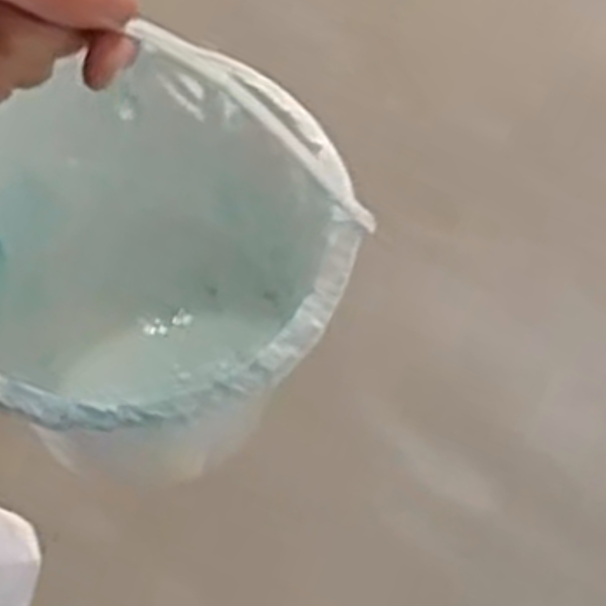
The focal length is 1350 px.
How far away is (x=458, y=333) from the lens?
5.306 ft

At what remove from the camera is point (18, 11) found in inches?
16.66

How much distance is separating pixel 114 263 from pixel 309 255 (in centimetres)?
8.9

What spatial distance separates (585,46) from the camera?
1.847 m

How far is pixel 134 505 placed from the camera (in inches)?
58.90

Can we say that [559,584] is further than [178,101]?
Yes

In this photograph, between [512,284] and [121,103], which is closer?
[121,103]

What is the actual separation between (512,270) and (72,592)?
0.653 meters

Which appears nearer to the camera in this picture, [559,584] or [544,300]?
[559,584]

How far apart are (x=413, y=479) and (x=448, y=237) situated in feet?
1.153

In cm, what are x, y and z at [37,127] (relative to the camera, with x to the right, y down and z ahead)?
(-11.6, -7.7, 60.1)

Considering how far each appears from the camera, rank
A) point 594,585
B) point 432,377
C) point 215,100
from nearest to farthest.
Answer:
1. point 215,100
2. point 594,585
3. point 432,377

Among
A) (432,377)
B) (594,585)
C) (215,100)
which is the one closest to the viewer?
(215,100)

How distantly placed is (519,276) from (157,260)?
43.40 inches

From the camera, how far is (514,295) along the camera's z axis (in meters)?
1.651

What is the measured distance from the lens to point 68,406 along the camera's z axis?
1.608 feet

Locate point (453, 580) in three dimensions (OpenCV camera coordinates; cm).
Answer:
(16.2, 29.8, 144.1)

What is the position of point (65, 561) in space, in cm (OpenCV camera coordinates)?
(-25.3, 27.7, 146.8)

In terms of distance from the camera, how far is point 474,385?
1.572 meters

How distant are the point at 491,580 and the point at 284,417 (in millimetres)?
296

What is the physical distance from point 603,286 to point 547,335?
0.105 m

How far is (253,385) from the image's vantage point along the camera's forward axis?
500 millimetres

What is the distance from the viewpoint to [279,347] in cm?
50.4
